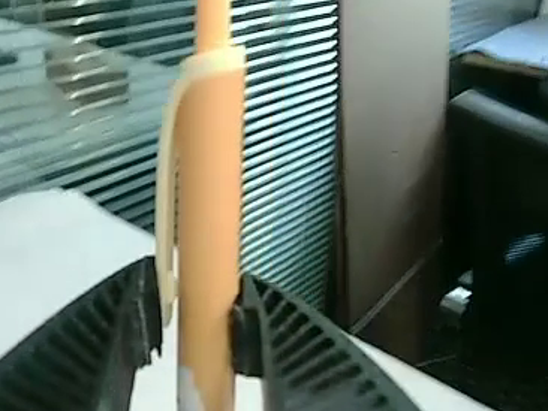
Query: depth from camera for pixel (208, 220)
In m, please. Tell me briefly.
Result: Close to 0.12 metres.
Query: depth from camera for the tan board @ (397, 115)
In m, please. Tell me briefly.
Result: Close to 1.55 metres.
Query: depth from camera for pixel (282, 2)
In m, please. Tell me briefly.
Result: Close to 1.13 metres.
Query: depth from camera for pixel (478, 214)
In m, please. Tell me briefly.
Result: Close to 0.74 metres.
Query: depth from camera for pixel (443, 174)
In m, please. Tell me briefly.
Result: Close to 1.92 metres.
Query: depth from camera for pixel (448, 2)
In m, please. Tell me briefly.
Result: Close to 1.60 metres.
Query: How far apart are the tan board @ (397, 115) and pixel (448, 2) in real space, point to point (m)? Tell me briefly.
Result: Roughly 0.31 metres.
Query: between pixel (473, 39) and pixel (499, 112) which is further from camera
Tell me briefly.
Result: Pixel (473, 39).
